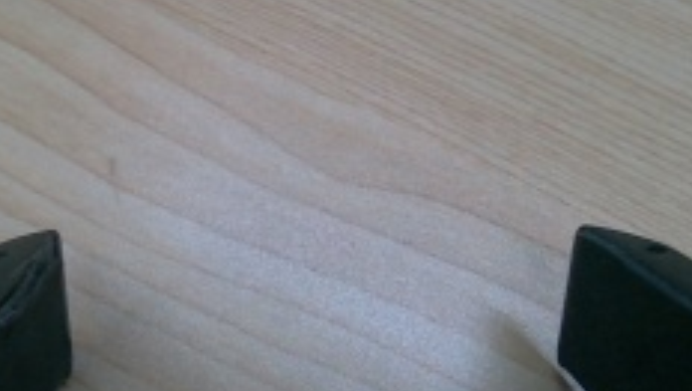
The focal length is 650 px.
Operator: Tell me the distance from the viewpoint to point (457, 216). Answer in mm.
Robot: 121 mm.
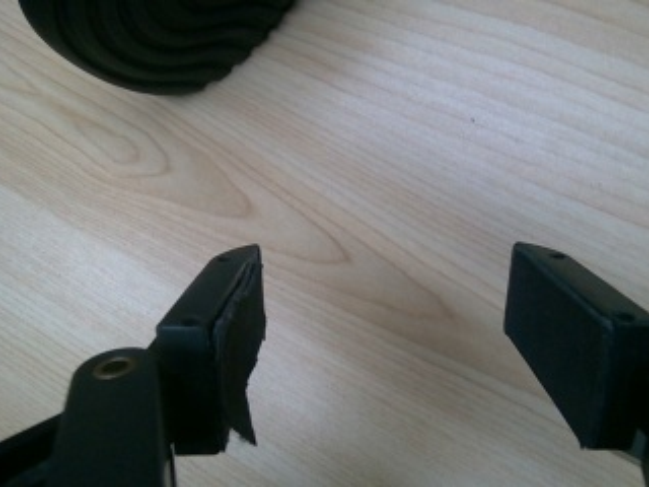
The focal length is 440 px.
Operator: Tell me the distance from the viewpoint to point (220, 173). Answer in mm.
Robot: 166 mm.
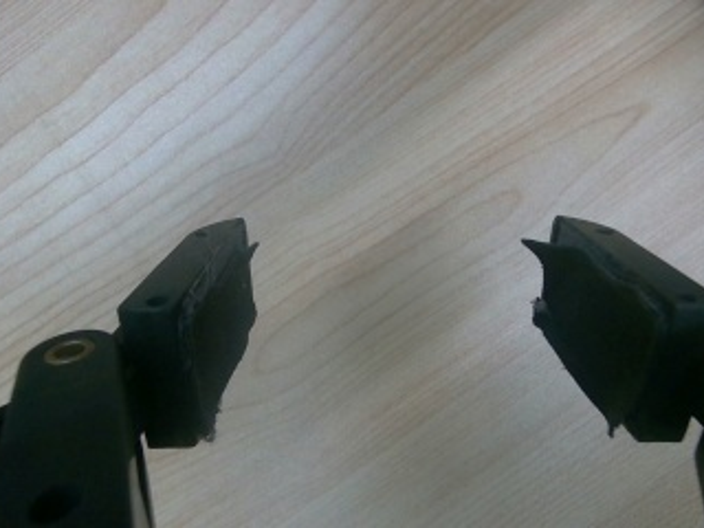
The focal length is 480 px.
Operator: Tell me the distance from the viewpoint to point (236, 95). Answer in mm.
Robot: 159 mm.
